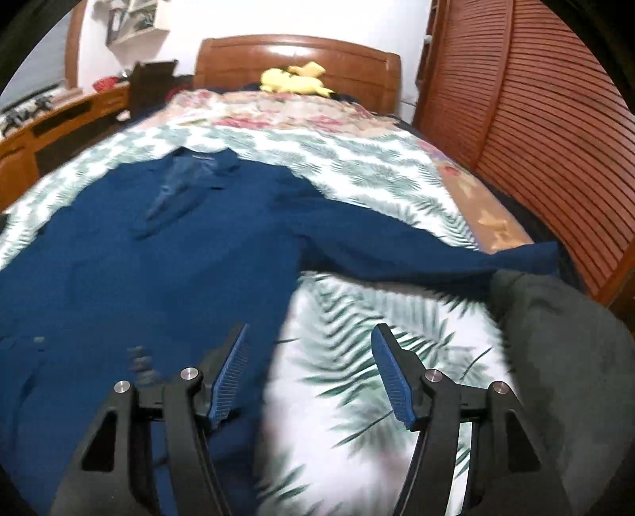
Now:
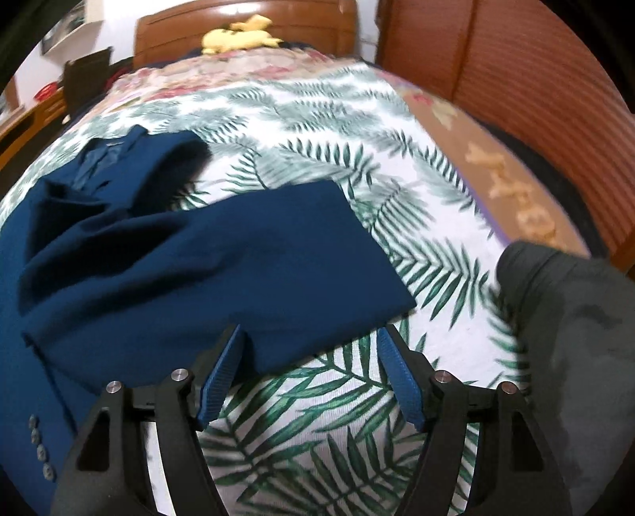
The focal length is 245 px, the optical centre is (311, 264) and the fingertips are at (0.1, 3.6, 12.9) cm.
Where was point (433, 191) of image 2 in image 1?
[453, 241]
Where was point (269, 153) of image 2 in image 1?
[345, 202]
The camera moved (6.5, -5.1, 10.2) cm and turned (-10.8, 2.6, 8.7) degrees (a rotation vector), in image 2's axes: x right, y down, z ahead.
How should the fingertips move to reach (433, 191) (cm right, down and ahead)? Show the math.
In image 1: (453, 241)
Lens distortion: too large to triangulate
Depth by eye ≈ 22.4 cm
Right of the camera ≈ 12.8 cm
Down from the camera ≈ -7.6 cm
Offset = (right, down, depth) - fingertips = (12.8, -7.6, 22.4) - (0.1, 3.6, 12.9) = (12.7, -11.2, 9.5) cm
Between the fingers? no
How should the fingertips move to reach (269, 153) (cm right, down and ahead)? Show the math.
In image 1: (345, 202)
Lens distortion: too large to triangulate
Depth by eye ≈ 25.6 cm
Right of the camera ≈ -4.8 cm
Down from the camera ≈ -12.7 cm
Offset = (right, down, depth) - fingertips = (-4.8, -12.7, 25.6) - (0.1, 3.6, 12.9) = (-4.9, -16.3, 12.7) cm
Between the fingers? no
